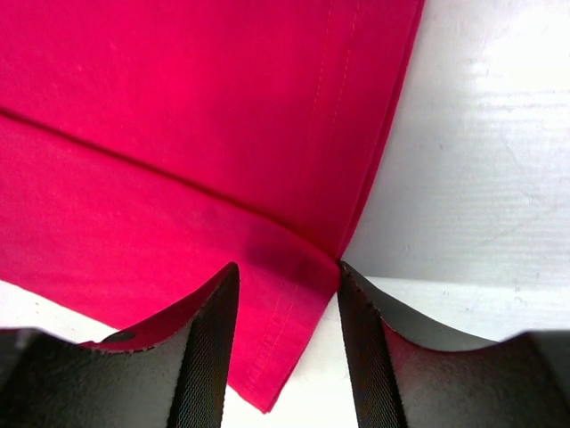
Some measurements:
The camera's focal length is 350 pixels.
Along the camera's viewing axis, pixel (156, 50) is 11.2 centimetres out.
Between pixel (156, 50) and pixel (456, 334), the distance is 11.9 centimetres.
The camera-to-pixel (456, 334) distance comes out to 7.6 centimetres.
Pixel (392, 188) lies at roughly 12.0 centimetres from the camera.
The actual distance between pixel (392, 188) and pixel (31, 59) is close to 13.8 centimetres.
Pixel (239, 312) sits 18.5 centimetres from the camera.
